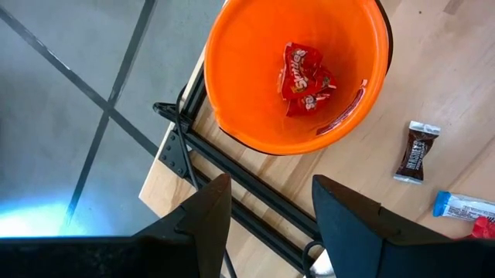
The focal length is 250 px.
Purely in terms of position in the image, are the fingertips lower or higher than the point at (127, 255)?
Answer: Higher
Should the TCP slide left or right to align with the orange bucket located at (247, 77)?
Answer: Left
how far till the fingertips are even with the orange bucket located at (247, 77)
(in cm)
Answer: 21.2 centimeters
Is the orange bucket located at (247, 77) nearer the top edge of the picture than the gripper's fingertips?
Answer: Yes
